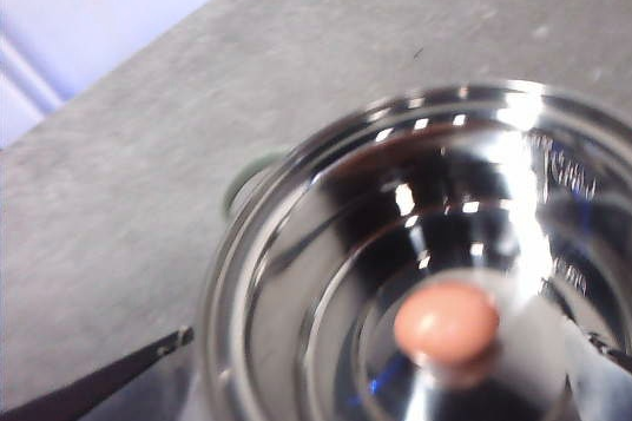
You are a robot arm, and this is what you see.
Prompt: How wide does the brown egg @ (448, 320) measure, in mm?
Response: 52 mm

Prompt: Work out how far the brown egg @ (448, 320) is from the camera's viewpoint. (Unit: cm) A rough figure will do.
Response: 27 cm

